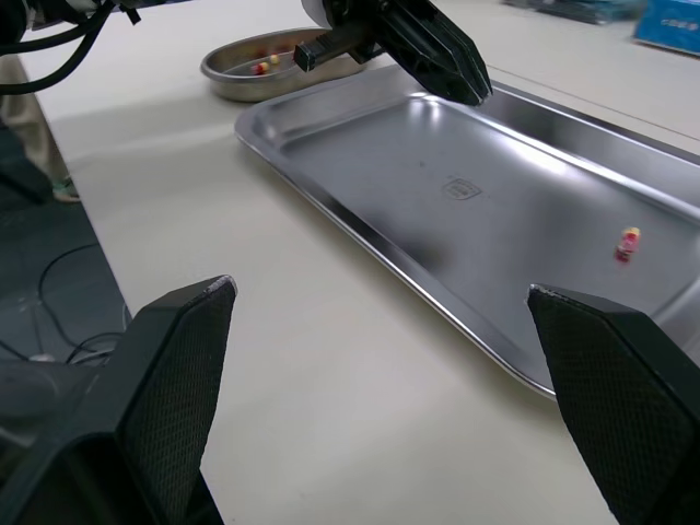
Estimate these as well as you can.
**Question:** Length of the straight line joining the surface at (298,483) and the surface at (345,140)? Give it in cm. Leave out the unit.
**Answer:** 25.3

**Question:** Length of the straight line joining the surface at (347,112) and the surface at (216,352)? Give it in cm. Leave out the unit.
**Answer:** 30.4

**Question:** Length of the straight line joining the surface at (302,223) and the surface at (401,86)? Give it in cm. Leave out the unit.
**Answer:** 19.1

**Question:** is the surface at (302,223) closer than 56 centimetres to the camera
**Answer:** Yes

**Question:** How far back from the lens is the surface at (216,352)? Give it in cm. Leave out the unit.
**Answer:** 8.8

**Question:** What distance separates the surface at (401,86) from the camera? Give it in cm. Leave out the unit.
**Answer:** 37.5

